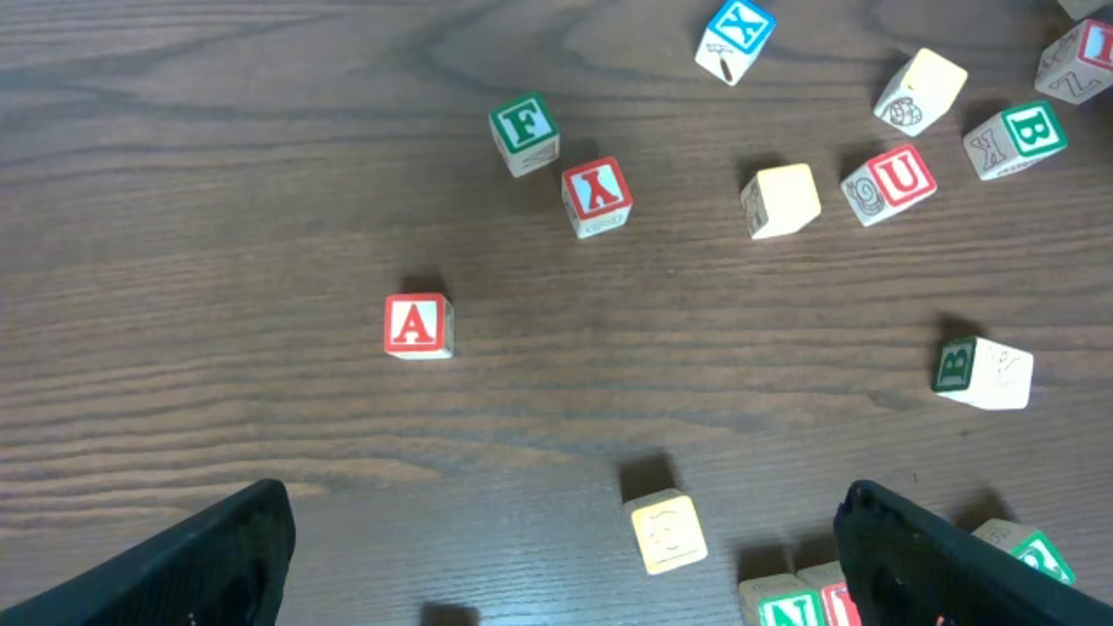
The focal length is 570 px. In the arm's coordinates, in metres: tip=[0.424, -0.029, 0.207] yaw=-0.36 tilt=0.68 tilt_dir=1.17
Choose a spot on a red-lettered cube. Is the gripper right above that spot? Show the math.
Red-lettered cube: pixel (419, 324)
Where the gripper would land: (545, 464)
Gap right in the picture: about -0.065 m
Gap up in the picture: about 0.070 m
Picture right, in the arm's axes = (cos(yaw), sin(yaw)) = (cos(-0.36), sin(-0.36)) = (0.936, -0.352)
Picture up, in the arm's axes = (-sin(yaw), cos(yaw)) = (0.352, 0.936)
Move = gap right * picture right + gap up * picture up = -0.065 * (0.936, -0.352) + 0.070 * (0.352, 0.936) = (-0.036, 0.088) m
Goal = tip + move = (0.424, -0.029) + (-0.036, 0.088) = (0.388, 0.059) m
Distance to move = sqrt((-0.036)^2 + 0.088^2) = 0.095 m
Lined up (within 0.02 m)? 0.095 >= 0.02, so no
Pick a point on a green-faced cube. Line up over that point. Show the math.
Green-faced cube: pixel (524, 124)
Where the gripper would land: (545, 464)
Gap right in the picture: about -0.014 m
Gap up in the picture: about 0.181 m
Picture right, in the arm's axes = (cos(yaw), sin(yaw)) = (cos(-0.36), sin(-0.36)) = (0.936, -0.352)
Picture up, in the arm's axes = (-sin(yaw), cos(yaw)) = (0.352, 0.936)
Move = gap right * picture right + gap up * picture up = -0.014 * (0.936, -0.352) + 0.181 * (0.352, 0.936) = (0.051, 0.174) m
Goal = tip + move = (0.424, -0.029) + (0.051, 0.174) = (0.475, 0.145) m
Distance to move = sqrt(0.051^2 + 0.174^2) = 0.181 m
Lined up already (within 0.02 m)? 0.181 >= 0.02, so no
